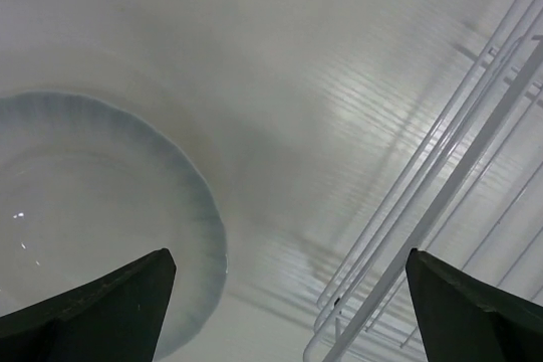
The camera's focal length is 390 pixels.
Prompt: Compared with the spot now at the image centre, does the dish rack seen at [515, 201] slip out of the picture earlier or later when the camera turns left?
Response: earlier

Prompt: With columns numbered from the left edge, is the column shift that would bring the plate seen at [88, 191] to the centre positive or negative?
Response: positive

